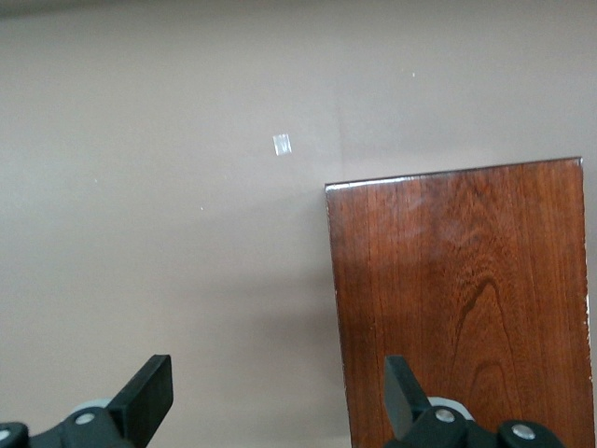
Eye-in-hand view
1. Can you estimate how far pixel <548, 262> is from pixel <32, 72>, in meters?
Around 0.774 meters
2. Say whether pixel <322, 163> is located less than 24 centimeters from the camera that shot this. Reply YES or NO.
NO
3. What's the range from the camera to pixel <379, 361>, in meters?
Around 0.380 meters
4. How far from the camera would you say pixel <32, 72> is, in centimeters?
Around 57.9 centimeters
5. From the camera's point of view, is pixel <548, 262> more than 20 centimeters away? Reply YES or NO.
YES
